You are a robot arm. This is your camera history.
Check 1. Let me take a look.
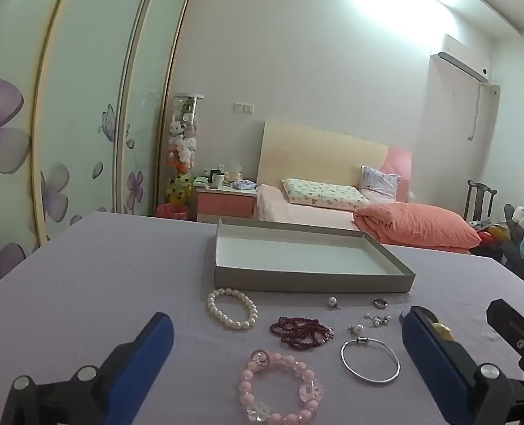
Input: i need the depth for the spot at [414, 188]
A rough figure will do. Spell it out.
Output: Two hundred fifty-eight centimetres
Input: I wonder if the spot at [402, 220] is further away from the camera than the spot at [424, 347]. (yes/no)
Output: Yes
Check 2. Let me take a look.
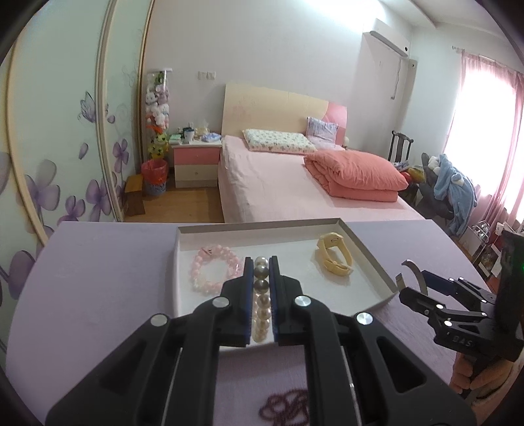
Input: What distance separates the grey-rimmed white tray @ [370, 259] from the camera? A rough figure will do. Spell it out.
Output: Thirty-two centimetres
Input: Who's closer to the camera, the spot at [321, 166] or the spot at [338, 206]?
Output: The spot at [338, 206]
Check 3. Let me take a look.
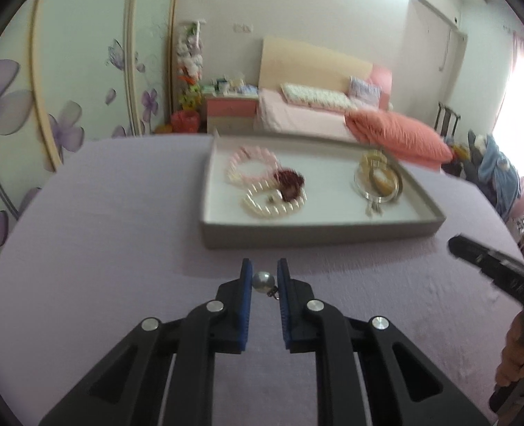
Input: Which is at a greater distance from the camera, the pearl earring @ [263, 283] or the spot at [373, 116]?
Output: The spot at [373, 116]
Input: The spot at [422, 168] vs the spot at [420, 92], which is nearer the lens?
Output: The spot at [422, 168]
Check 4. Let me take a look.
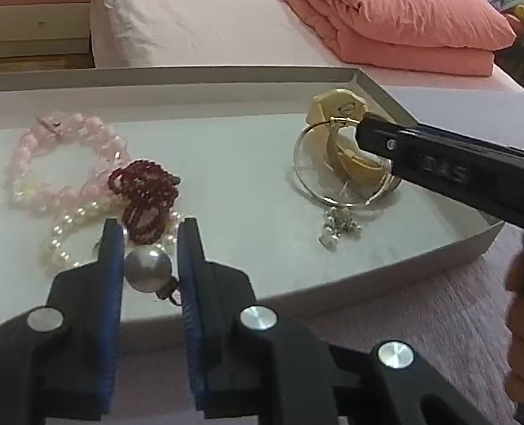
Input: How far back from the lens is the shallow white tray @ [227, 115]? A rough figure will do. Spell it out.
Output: Thirty-five centimetres
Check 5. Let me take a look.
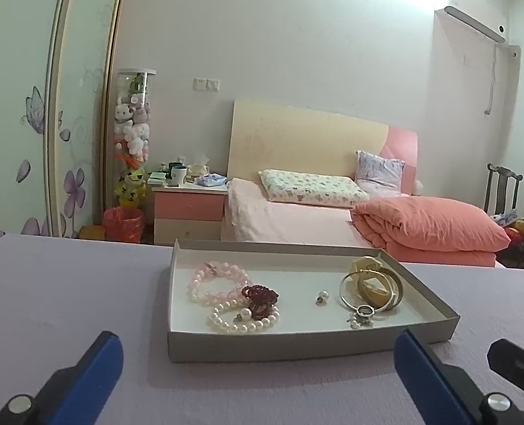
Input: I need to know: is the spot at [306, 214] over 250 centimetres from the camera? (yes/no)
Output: No
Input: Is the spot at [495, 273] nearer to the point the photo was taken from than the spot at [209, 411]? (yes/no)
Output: No
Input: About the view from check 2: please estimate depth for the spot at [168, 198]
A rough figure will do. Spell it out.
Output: One hundred sixty-nine centimetres
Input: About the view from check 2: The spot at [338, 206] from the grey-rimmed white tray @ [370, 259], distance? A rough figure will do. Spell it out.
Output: Eighty-eight centimetres
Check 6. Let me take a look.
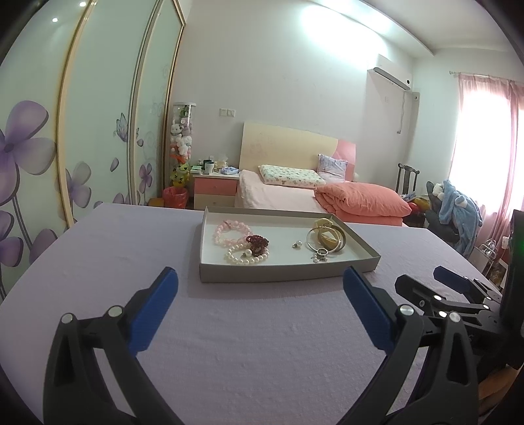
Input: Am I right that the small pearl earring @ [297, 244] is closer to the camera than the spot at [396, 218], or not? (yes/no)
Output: Yes
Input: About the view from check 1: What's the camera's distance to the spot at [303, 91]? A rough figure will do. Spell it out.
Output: Two hundred twenty-five centimetres
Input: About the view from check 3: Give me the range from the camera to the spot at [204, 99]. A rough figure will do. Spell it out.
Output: One hundred sixty-nine centimetres
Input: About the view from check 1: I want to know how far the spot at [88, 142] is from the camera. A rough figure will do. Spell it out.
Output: One hundred nine centimetres
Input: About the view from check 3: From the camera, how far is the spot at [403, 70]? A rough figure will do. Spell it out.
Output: One hundred sixty-seven centimetres
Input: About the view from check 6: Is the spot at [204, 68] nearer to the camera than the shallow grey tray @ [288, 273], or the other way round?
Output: The shallow grey tray @ [288, 273]
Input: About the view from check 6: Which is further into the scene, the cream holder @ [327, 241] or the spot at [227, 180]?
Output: The spot at [227, 180]
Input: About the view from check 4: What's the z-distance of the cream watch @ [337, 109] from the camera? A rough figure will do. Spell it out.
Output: Thirty-four centimetres
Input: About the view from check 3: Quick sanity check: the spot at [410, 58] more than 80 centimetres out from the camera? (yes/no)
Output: Yes
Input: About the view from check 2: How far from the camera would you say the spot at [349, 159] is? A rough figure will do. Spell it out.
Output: One hundred twenty-four centimetres
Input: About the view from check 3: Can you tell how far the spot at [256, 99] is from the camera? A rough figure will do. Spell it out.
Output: One hundred sixty-five centimetres
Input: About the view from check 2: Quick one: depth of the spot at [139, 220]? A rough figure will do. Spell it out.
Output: One hundred forty centimetres
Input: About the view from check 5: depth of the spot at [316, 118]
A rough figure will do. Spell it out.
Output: Two hundred twenty-six centimetres
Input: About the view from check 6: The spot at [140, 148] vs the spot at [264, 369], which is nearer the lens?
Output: The spot at [264, 369]
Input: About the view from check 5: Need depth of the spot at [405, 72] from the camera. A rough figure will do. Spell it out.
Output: Two hundred thirty-two centimetres
